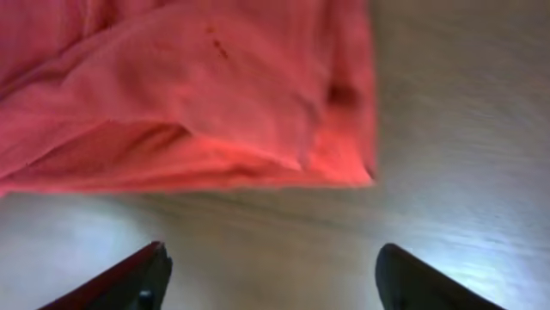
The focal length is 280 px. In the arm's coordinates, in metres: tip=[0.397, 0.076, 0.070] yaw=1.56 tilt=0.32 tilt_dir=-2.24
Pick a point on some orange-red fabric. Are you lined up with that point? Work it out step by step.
Orange-red fabric: pixel (170, 95)
Spot straight below the gripper: (306, 181)
Offset right in the image ≈ -0.090 m
Offset up in the image ≈ 0.051 m
Image right, in the arm's axes = (cos(yaw), sin(yaw)) = (cos(1.56), sin(1.56)) = (0.011, 1.000)
Image up, in the arm's axes = (-sin(yaw), cos(yaw)) = (-1.000, 0.011)
Move = offset right * image right + offset up * image up = -0.090 * (0.011, 1.000) + 0.051 * (-1.000, 0.011) = (-0.052, -0.089) m
Goal = tip + move = (0.397, 0.076) + (-0.052, -0.089) = (0.345, -0.013) m
Distance to move = sqrt((-0.052)^2 + (-0.089)^2) = 0.103 m
Lined up (within 0.02 m)? 0.103 >= 0.02, so no
